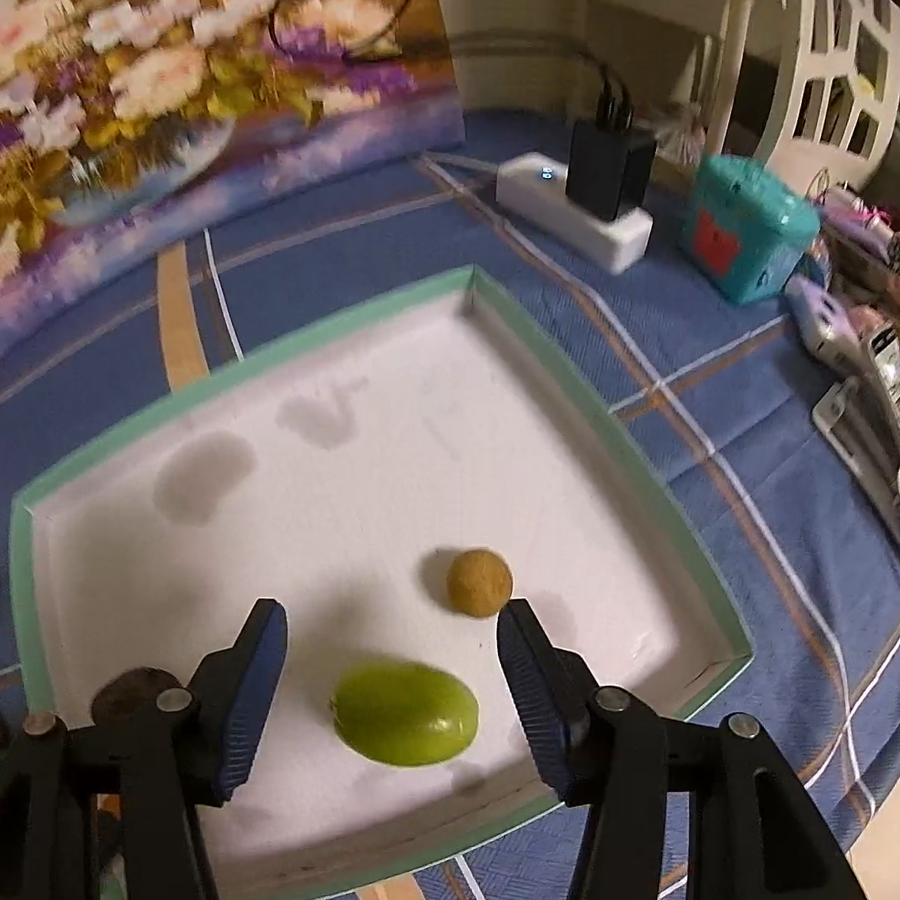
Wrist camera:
<question>Poking the flower painting so it moves away from the image's vertical centre line: right or left side?</question>
<answer>right</answer>
<question>Packing a shelf left to right in the order shown in the photo, does the dark avocado go in before or after the small tan ball-shaped fruit at pixel x=479, y=581?</question>
<answer>before</answer>
<question>Would it be wrong to say the flower painting is in the left half of the picture?</question>
<answer>no</answer>
<question>After flipping this image so left swaps with right, is the dark avocado on the right or left?</question>
<answer>right</answer>
<question>Passing an item from the spot of the power strip to the spot of the green fruit at pixel x=404, y=714, which image direction does it move: right or left?</question>
<answer>left</answer>
<question>If someone who confuses left with right were asked to point at the object on the right here, which would they point at, the power strip or the green fruit at pixel x=404, y=714?</question>
<answer>the green fruit</answer>
